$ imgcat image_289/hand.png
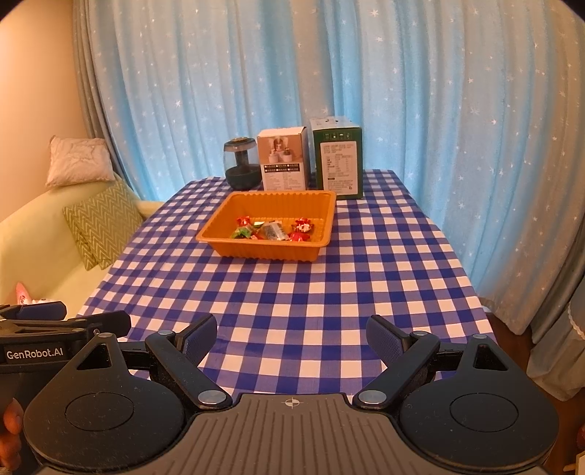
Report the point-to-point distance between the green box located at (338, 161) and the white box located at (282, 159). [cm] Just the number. 18.0
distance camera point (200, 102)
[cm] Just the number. 104.9
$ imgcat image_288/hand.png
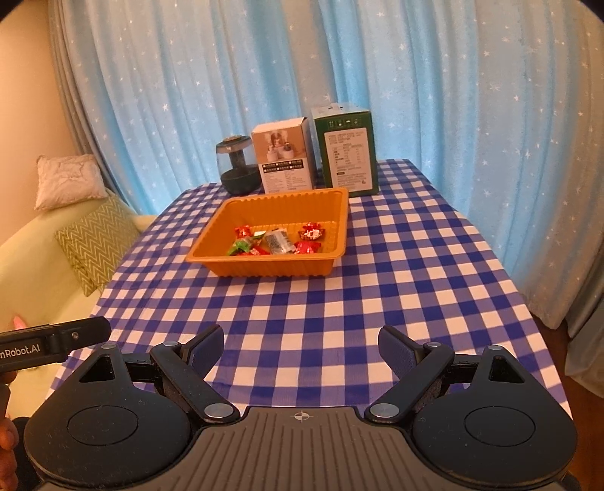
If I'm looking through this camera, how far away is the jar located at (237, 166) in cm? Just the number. 78.3
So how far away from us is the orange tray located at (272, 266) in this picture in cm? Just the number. 45.8
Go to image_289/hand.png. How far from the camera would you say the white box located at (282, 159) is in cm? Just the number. 77.6
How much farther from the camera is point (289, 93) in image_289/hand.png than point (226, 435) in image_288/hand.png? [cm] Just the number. 92.2
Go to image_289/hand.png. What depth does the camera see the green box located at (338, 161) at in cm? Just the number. 68.2
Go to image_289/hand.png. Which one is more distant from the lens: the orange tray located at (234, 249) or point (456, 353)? orange tray located at (234, 249)
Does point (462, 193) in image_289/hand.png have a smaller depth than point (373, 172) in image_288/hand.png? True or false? false
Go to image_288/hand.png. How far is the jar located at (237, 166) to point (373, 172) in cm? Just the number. 39.6
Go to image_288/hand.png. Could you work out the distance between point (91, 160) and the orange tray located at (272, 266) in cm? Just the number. 150.8
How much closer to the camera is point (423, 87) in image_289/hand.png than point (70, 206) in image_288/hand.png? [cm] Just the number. 33.7
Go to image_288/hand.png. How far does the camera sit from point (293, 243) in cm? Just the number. 54.7
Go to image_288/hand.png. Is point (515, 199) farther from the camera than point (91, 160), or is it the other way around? point (91, 160)
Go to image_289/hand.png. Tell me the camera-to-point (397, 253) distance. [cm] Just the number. 53.2
